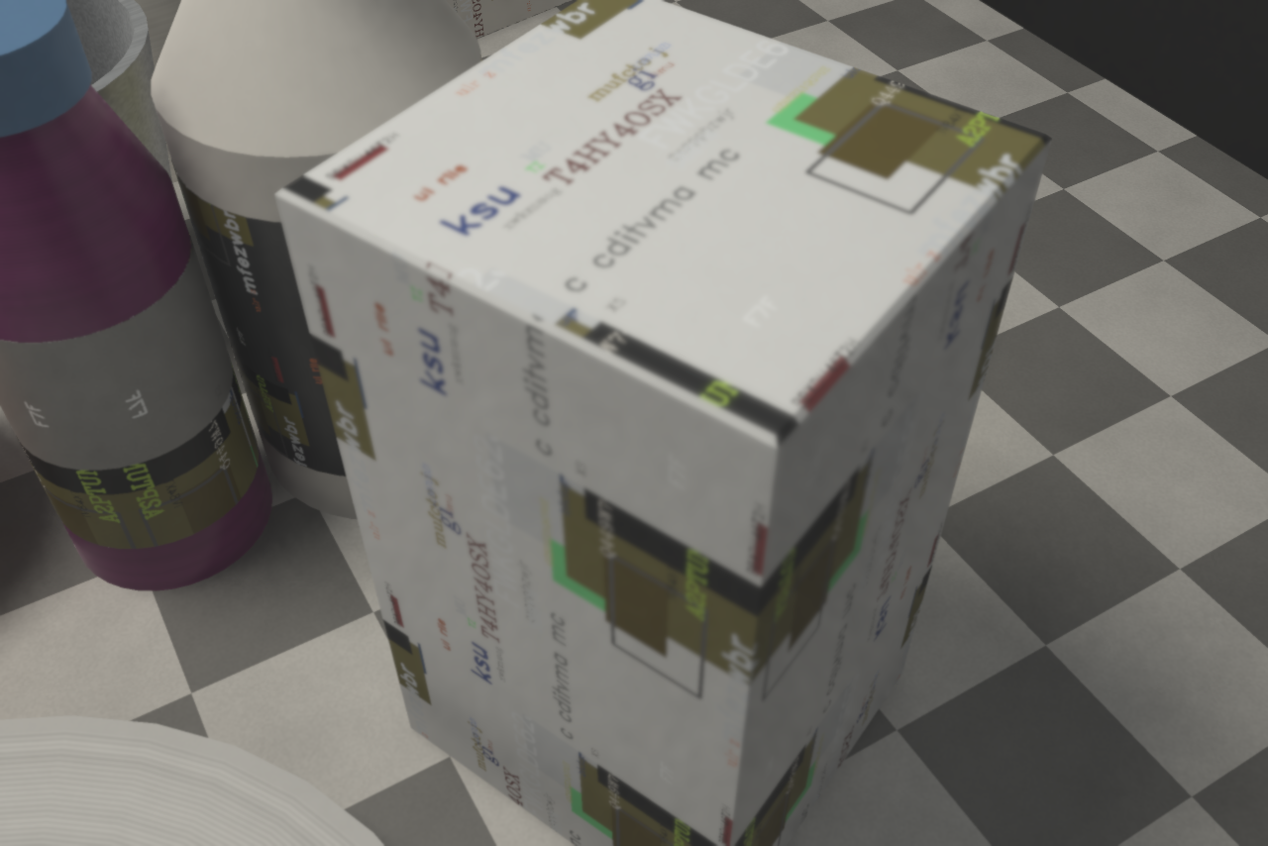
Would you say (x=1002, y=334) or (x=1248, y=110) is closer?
(x=1002, y=334)

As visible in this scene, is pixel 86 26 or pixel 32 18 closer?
pixel 32 18

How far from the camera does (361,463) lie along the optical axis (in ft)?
0.610

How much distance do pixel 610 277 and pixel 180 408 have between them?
13.3 centimetres

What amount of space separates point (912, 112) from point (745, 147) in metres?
0.024

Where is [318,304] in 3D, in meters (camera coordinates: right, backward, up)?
(-0.042, -0.164, 0.016)

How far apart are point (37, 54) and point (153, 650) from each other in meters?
0.125

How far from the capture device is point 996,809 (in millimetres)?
235

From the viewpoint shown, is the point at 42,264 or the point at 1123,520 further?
the point at 1123,520

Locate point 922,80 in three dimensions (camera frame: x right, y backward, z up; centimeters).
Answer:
(9.7, -41.6, 11.5)

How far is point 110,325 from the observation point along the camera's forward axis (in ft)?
0.723

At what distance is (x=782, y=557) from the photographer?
14.3cm

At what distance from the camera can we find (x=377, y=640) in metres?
0.262

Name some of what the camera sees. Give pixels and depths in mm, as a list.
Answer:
- box (657, 403): 132 mm

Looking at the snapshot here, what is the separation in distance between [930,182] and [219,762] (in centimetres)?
16.0

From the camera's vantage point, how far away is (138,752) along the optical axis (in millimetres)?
226

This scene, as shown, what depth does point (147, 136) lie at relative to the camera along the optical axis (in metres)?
0.283

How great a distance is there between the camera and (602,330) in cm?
13.5
